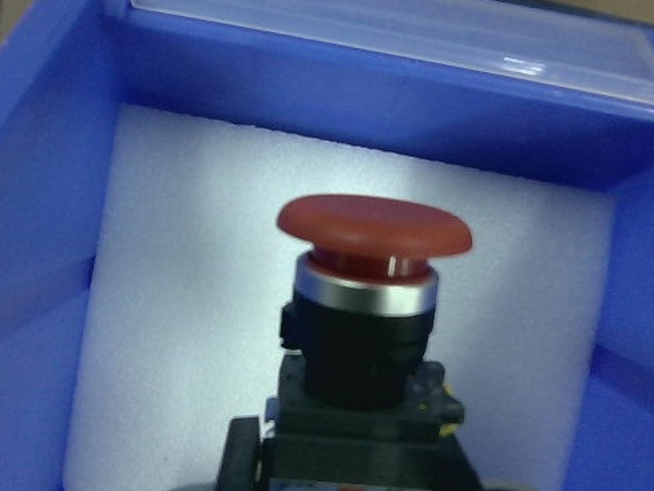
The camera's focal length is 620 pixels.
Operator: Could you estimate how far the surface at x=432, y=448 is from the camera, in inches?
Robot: 5.2 in
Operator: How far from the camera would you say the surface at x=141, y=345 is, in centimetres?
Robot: 21.2 cm
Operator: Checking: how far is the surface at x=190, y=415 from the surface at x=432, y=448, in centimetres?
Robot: 11.0 cm
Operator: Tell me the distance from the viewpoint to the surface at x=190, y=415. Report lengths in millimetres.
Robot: 216 mm
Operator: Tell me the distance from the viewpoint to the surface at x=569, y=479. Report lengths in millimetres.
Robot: 224 mm
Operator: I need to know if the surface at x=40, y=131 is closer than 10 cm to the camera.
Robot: No
